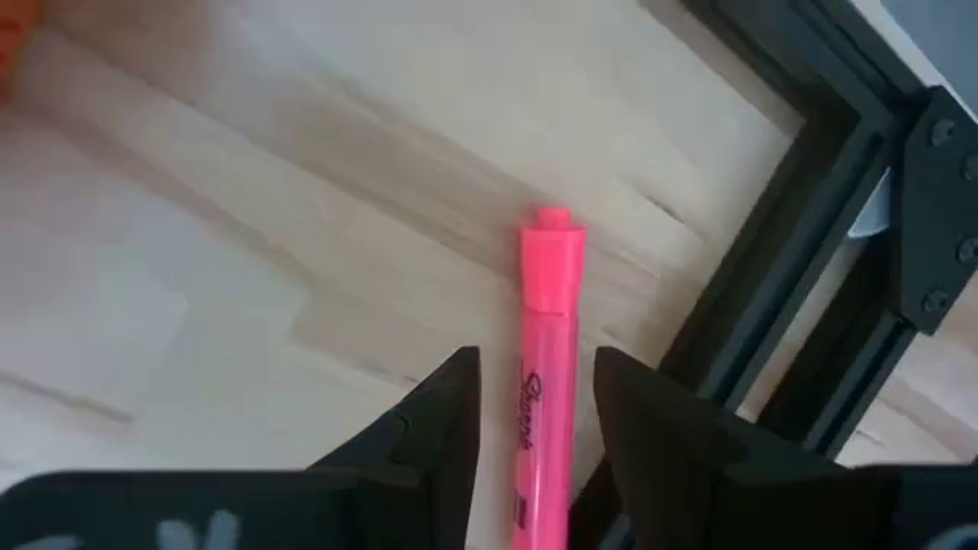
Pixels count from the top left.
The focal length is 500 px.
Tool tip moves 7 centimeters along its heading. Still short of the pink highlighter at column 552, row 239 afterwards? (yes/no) no
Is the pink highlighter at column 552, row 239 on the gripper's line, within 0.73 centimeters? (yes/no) no
